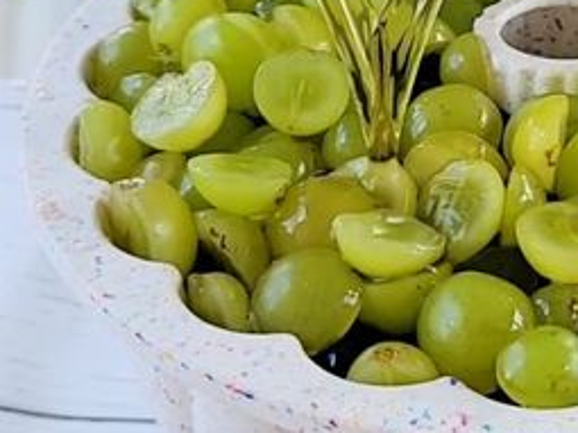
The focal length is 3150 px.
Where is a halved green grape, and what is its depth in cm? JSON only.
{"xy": [472, 327], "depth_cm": 63.4}
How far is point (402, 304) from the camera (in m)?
0.65
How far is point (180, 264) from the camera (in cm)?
66.2
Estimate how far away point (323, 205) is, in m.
0.67
